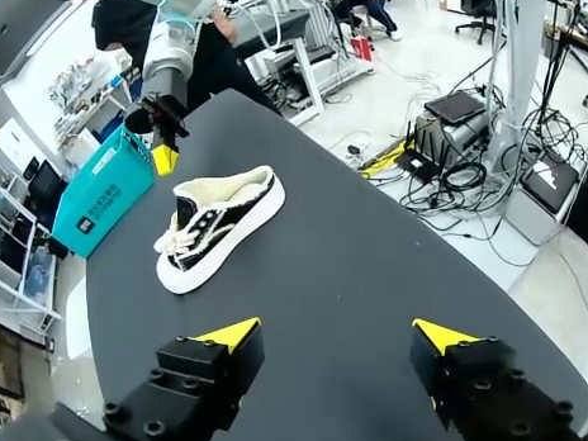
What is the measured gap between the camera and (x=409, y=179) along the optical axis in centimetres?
115.8

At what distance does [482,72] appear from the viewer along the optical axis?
5.088 feet

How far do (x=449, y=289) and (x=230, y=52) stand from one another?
112.1 centimetres

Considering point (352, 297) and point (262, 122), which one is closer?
point (352, 297)

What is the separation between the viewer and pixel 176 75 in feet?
1.247

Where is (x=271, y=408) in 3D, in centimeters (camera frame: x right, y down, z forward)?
(-3.8, 23.5, 27.8)

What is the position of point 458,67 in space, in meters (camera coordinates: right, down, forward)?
(1.319, -1.329, 1.683)

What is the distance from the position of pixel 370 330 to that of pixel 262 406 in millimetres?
173

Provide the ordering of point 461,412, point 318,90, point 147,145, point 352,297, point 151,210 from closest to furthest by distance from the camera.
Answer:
point 461,412, point 352,297, point 151,210, point 147,145, point 318,90

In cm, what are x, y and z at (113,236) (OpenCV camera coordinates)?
(-50.6, 3.8, 62.1)

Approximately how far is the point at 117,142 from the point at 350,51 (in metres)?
1.833

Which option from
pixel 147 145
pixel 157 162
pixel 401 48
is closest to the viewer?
pixel 157 162

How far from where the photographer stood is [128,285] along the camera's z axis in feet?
1.621

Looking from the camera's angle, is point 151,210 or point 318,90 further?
point 318,90

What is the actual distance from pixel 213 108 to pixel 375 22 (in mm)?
2858

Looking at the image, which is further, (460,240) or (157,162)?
(460,240)

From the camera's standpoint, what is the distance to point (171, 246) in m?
0.374

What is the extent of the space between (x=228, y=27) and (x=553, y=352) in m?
1.334

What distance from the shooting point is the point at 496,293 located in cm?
24.8

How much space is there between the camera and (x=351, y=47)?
1.849 meters

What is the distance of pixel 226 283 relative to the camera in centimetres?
40.1

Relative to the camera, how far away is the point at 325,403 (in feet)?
0.856

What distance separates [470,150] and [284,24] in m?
1.169
